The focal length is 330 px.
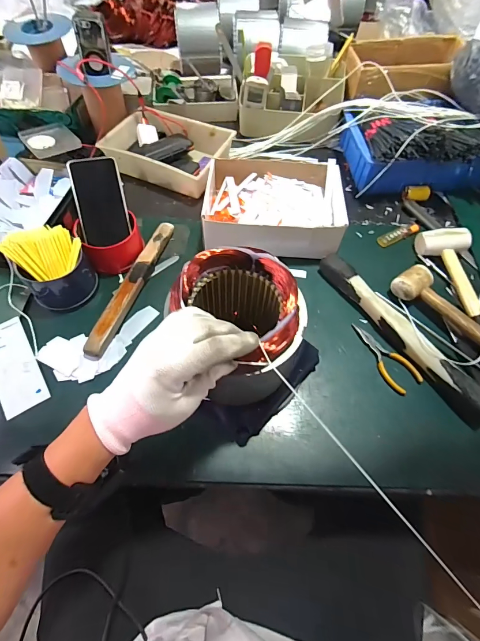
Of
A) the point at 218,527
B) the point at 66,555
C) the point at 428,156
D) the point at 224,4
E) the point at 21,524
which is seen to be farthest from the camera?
the point at 218,527

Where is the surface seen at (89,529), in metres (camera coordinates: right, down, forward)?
(-0.247, 0.343, 0.542)

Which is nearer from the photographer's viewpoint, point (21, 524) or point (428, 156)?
point (21, 524)

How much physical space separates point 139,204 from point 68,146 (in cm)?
22.2

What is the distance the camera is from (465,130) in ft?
2.039

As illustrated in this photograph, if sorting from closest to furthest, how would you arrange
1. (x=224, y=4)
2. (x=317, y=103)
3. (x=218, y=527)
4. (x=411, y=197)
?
(x=411, y=197) < (x=317, y=103) < (x=224, y=4) < (x=218, y=527)

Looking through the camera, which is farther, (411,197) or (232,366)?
(411,197)

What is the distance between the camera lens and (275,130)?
753mm

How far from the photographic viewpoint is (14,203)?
59.8 cm

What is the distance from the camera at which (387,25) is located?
97.7 cm

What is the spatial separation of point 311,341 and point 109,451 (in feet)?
1.071

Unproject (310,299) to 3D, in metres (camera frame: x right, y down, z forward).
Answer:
(0.115, -0.034, 0.541)

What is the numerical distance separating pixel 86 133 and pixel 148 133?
17.8cm

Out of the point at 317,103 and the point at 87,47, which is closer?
the point at 87,47

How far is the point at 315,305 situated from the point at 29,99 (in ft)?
2.468

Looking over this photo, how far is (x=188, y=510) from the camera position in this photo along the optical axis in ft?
3.521

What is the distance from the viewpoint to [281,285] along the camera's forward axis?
0.366m

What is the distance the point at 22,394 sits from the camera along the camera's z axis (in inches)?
17.86

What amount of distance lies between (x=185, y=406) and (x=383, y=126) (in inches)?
26.12

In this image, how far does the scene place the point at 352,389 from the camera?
0.485 metres

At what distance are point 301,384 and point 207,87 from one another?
2.500 ft

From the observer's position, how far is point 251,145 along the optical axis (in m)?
0.758

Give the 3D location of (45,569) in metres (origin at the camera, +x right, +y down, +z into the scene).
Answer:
(-0.298, 0.380, 0.505)
